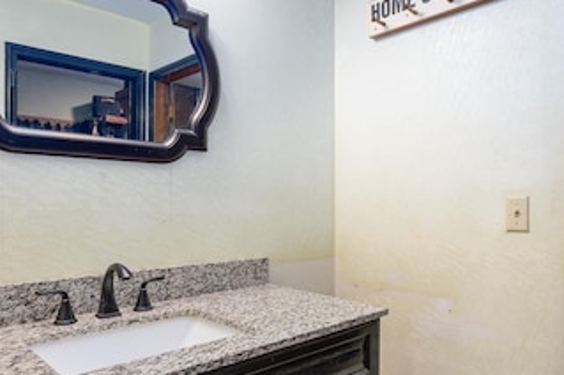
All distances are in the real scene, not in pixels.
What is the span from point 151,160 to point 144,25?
0.44 metres

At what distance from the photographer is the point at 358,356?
4.26 ft

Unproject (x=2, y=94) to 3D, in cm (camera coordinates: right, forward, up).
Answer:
(-73, 129, 24)

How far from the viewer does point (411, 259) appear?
177 centimetres

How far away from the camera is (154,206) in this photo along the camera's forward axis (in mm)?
1551

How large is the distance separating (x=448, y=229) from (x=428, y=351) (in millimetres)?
485

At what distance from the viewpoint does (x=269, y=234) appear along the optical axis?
185 centimetres

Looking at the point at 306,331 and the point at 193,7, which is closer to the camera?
the point at 306,331

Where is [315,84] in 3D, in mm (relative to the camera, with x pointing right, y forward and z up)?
(160, 2038, 450)

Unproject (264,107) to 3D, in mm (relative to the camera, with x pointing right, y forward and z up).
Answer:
(-60, 1858, 315)

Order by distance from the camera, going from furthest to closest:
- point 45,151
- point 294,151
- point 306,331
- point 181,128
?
point 294,151
point 181,128
point 45,151
point 306,331

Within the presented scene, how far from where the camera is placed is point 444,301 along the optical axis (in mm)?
1642

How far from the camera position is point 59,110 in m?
1.39

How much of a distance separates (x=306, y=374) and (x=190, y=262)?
646 mm

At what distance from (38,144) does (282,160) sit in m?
0.88

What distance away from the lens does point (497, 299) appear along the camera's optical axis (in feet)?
4.86

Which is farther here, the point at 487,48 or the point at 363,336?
the point at 487,48

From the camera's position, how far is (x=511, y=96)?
148cm

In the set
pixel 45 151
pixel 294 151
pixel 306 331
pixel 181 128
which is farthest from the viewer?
pixel 294 151

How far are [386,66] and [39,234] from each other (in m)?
1.40

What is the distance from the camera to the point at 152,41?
158 cm

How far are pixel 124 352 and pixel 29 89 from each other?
2.54 ft

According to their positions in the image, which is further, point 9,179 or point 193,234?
point 193,234
